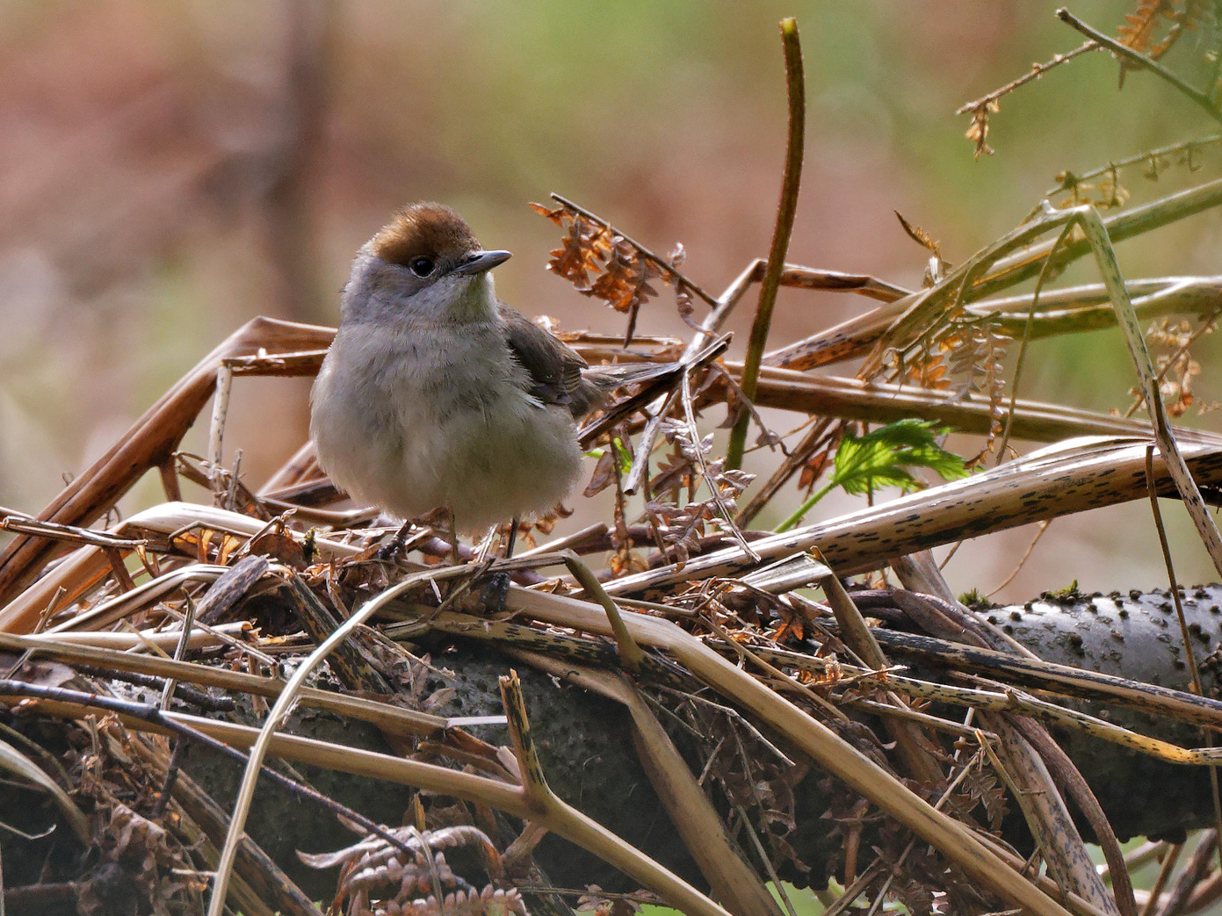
Q: what is distance of the bird to the camera
Use millimeters.
A: That's 368 millimetres.
Q: Is the point at (1197,798) at less than 460 millimetres from the camera? Reply YES or NO.
A: YES.
Q: Are the camera and the point at (565,710) separated by more than 120 millimetres? Reply YES or NO.
A: YES.
Q: What's the depth of the point at (1050,635) in this frame in millimeters?
A: Its depth is about 301 millimetres.
